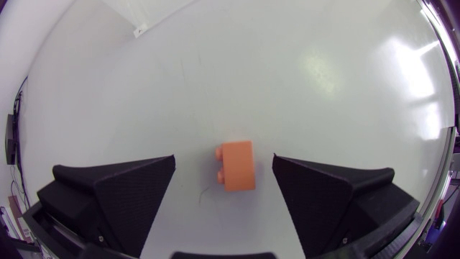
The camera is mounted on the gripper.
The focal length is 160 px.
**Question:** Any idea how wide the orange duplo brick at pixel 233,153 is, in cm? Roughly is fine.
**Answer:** 2 cm

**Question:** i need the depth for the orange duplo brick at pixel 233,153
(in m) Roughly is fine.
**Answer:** 0.10 m

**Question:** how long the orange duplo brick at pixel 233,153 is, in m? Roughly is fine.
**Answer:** 0.03 m

